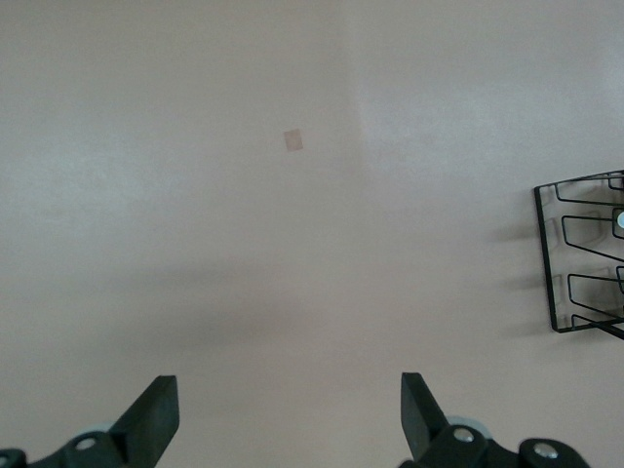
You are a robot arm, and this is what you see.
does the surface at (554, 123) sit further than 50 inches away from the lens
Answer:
nope
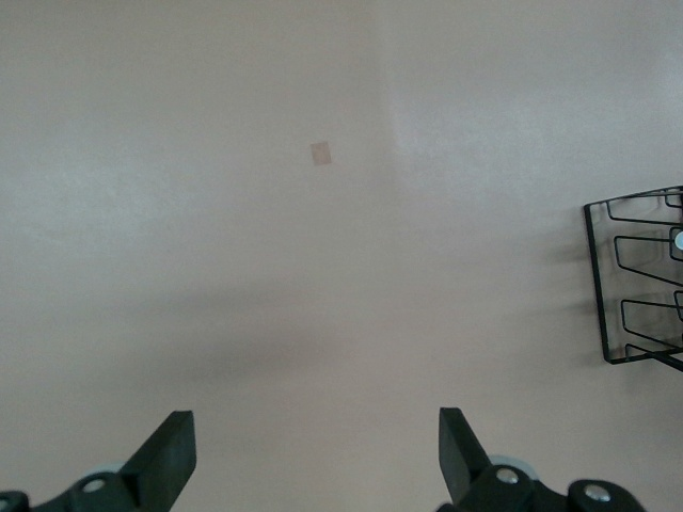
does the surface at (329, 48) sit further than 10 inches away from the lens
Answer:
yep
